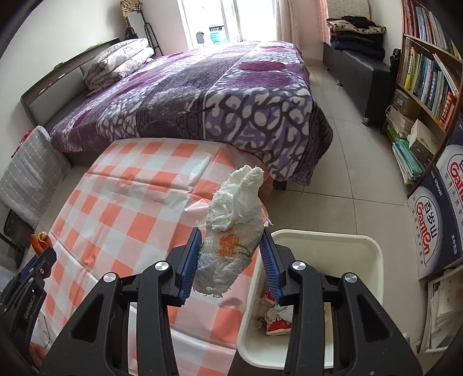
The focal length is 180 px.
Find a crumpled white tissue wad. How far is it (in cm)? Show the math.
Pixel: (234, 228)
Edges: (205, 225), (261, 237)
Size in pixels = √((261 − 205)² + (237 − 225)²) = 57 px
True size ≈ 3.5 cm
Distance from the camera = focal length × true size ÷ size in pixels = 180 × 3.5 ÷ 57 = 11.1 cm
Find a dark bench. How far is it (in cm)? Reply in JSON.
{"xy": [358, 66], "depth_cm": 68.9}
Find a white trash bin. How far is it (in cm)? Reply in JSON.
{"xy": [373, 254], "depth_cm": 22.2}
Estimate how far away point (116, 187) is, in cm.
38.7
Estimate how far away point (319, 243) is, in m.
0.266
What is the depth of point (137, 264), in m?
0.269
